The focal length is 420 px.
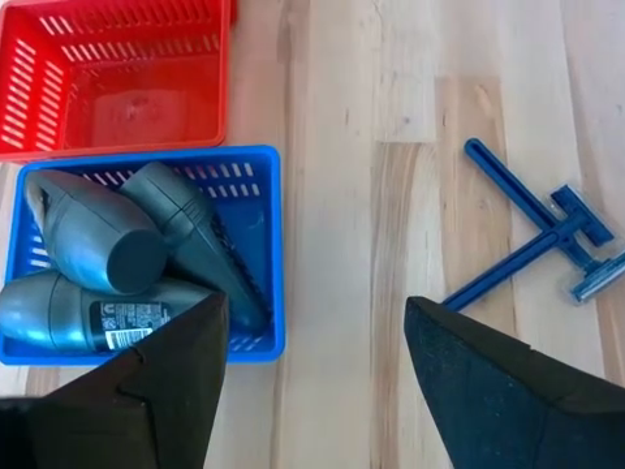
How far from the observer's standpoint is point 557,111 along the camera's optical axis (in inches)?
12.88

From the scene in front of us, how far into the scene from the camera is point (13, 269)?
22.6cm

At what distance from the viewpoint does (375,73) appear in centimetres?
33.9

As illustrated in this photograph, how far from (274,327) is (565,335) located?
0.636 ft

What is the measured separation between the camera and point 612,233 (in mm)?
296

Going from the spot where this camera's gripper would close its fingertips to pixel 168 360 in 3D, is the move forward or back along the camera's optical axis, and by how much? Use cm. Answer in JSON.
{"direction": "back", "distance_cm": 4.2}

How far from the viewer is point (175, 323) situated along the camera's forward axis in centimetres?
8.4

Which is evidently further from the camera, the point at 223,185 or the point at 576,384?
the point at 223,185

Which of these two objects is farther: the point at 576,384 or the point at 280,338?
the point at 280,338

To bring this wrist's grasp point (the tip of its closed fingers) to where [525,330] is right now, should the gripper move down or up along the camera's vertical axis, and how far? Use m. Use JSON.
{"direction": "down", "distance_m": 0.042}

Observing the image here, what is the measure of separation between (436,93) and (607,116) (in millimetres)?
123

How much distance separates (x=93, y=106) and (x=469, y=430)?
342mm

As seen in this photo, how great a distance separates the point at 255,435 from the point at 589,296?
0.733ft

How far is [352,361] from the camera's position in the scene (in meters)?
0.277

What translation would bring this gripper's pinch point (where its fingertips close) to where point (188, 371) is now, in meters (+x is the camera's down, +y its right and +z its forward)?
(0.004, -0.023, -0.038)

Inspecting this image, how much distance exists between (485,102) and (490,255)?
12.0 centimetres

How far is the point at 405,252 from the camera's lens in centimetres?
29.8

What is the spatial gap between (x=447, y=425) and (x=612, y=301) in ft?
0.856

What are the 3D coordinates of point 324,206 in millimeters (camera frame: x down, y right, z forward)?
(-20, 8, 308)

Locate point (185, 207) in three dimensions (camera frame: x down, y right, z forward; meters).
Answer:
(-0.014, -0.069, 0.222)

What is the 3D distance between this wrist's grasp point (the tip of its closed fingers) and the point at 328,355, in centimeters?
17.8

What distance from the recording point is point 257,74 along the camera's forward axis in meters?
0.338

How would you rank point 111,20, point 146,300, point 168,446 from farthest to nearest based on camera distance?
1. point 111,20
2. point 146,300
3. point 168,446

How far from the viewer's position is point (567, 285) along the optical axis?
28.9 cm

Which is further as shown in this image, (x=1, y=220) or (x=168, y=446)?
(x=1, y=220)

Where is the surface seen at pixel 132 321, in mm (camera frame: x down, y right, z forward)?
(43, -90, 203)

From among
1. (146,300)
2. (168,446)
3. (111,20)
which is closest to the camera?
(168,446)
